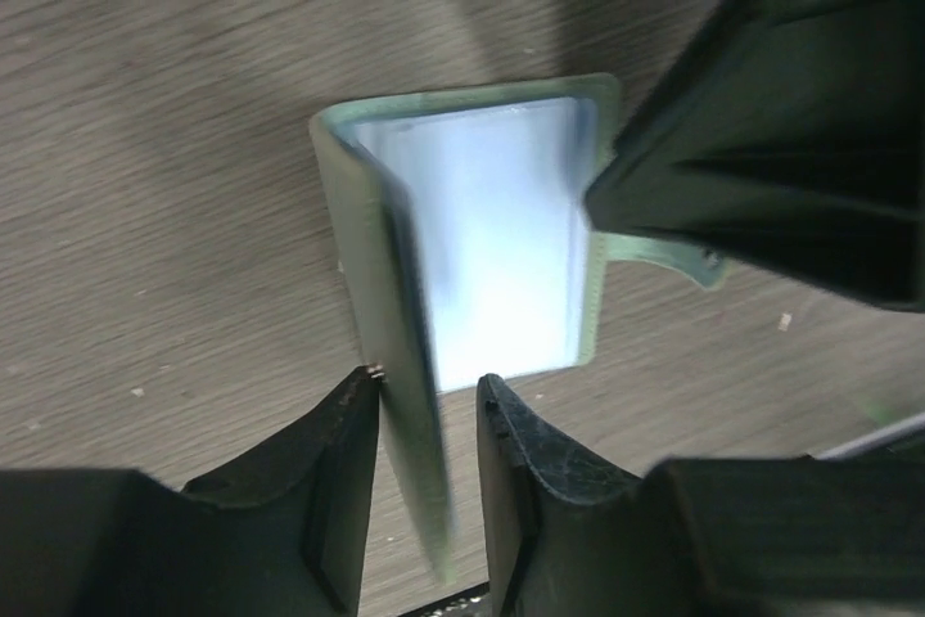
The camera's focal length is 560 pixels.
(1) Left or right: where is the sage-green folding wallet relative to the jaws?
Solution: right
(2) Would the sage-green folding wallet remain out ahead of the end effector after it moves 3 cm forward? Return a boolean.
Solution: true
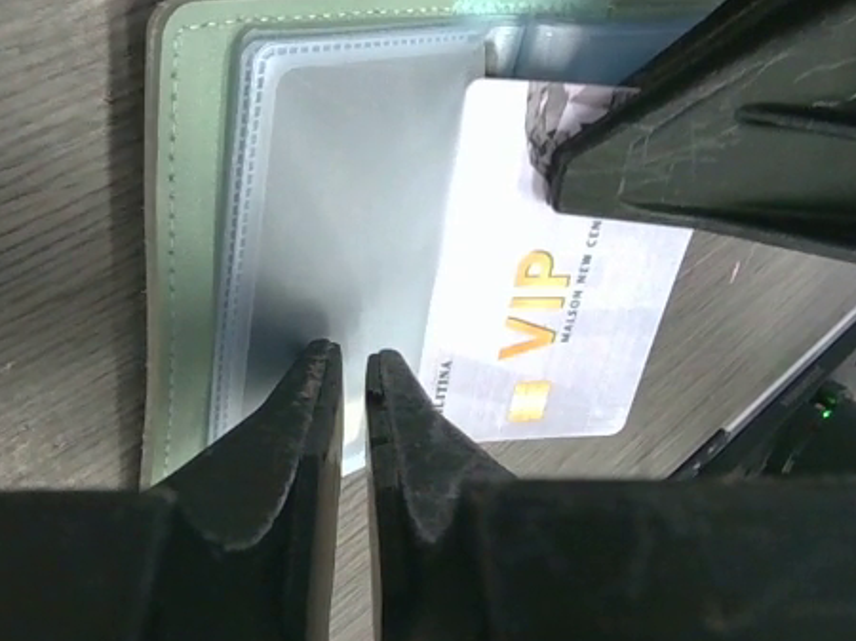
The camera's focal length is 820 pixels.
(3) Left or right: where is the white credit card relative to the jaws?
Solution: right
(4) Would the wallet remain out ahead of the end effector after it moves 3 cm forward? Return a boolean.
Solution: false
